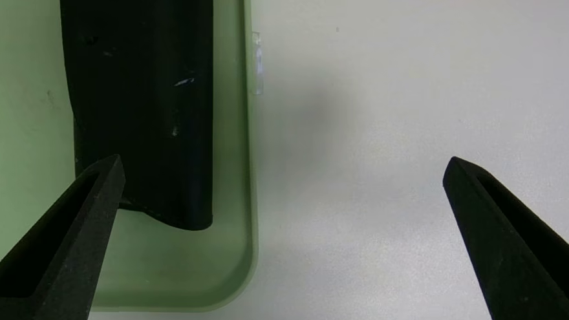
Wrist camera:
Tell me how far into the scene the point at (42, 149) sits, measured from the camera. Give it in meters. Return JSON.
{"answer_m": 0.216}

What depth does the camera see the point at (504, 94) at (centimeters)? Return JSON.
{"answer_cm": 21.5}

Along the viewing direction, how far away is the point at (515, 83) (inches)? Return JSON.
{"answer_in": 8.5}

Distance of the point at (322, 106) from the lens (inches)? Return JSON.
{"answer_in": 8.5}

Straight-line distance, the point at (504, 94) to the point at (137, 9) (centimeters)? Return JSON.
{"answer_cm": 17.4}

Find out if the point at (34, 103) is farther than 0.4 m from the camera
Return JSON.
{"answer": false}

